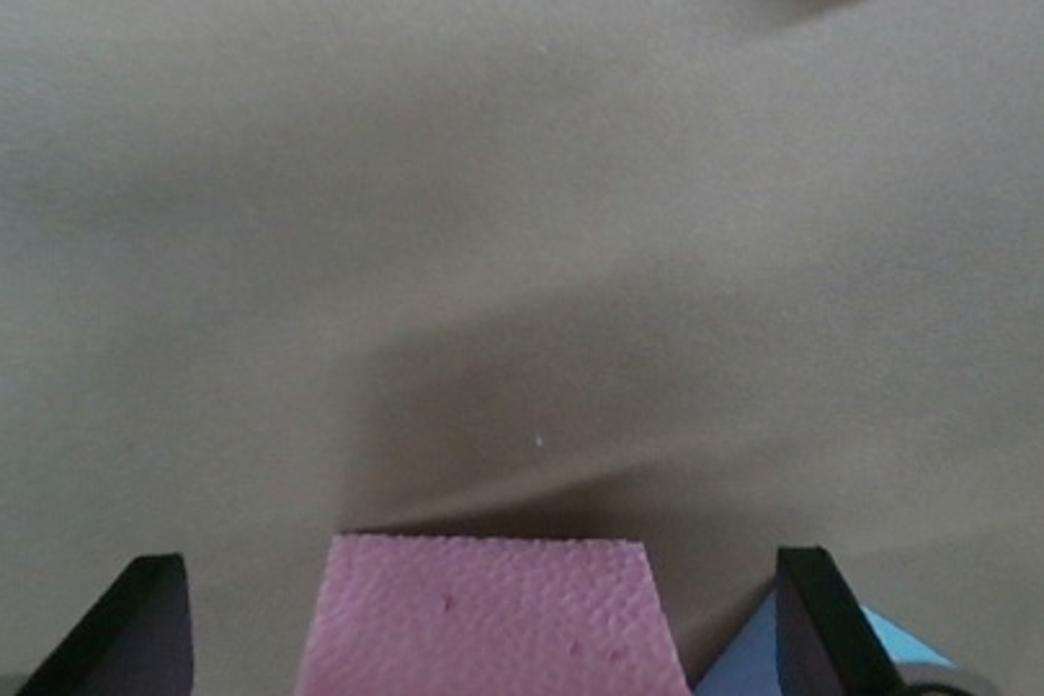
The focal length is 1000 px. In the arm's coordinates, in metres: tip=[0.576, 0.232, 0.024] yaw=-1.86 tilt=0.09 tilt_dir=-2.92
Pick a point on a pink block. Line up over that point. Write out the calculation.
Pink block: pixel (483, 679)
Spot straight below the gripper: (485, 489)
Offset right in the picture: about -0.001 m
Offset up in the picture: about -0.012 m
Picture right, in the arm's axes = (cos(yaw), sin(yaw)) = (cos(-1.86), sin(-1.86)) = (-0.285, -0.958)
Picture up, in the arm's axes = (-sin(yaw), cos(yaw)) = (0.958, -0.285)
Move = offset right * picture right + offset up * picture up = -0.001 * (-0.285, -0.958) + (-0.012) * (0.958, -0.285) = (-0.011, 0.004) m
Goal = tip + move = (0.576, 0.232) + (-0.011, 0.004) = (0.565, 0.236) m
Distance to move = sqrt((-0.011)^2 + 0.004^2) = 0.012 m
Lined up already (within 0.02 m)? 0.012 < 0.02, so yes
